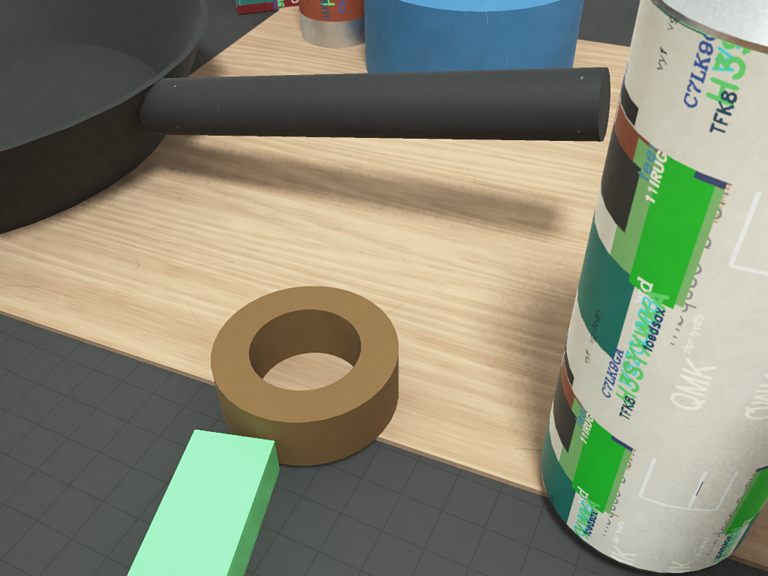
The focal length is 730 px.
Q1. Is the point at (15, 325) more in the foreground than the point at (712, 550)? Return a boolean.
A1. False

Q2. Is the point at (679, 164) further back in the scene than the point at (7, 571)? Return a boolean.
A2. False

Q3. Can you tell how far the point at (511, 55) is from the camera?
A3. 33.4 cm

Q4. Estimate how far from the lens the point at (594, 436) is.
A4. 15.6 cm

Q5. Estimate the true distance between the point at (10, 430) and the point at (511, 55).
A5. 25.5 cm

Q6. The point at (10, 430) — depth?
A6. 21.3 cm

Q7. Quick check: how far is the point at (712, 550) from the point at (15, 325)?
A7. 22.0 cm

